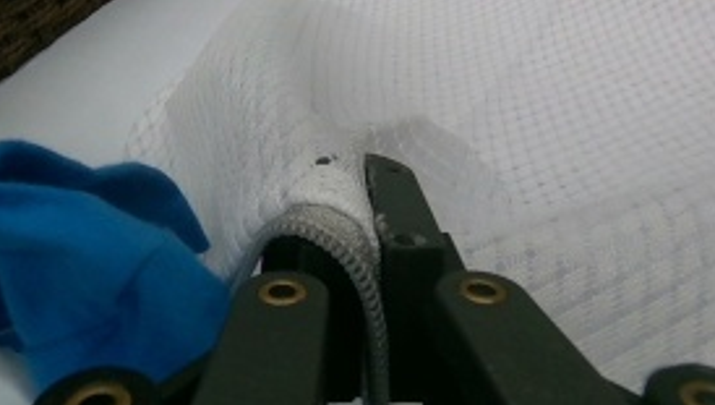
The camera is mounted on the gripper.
**How far into the scene is point 395,244, counting from the camera?**
0.082 m

**How far is point 536,155 from me, looking through this camera?**
0.216 m

**How far does point 40,19 lie from the point of view of this shot?**
0.294 m

**Say which is more distant from the camera: point 24,286 or point 494,359.**
point 24,286

**So how far away from us is point 598,314 in this picture?**
0.161 m

**Can you tell how far point 439,9 is from the camera?**
0.290 m

**Calculate the distance from point 40,19 to point 24,286.**
0.255 m

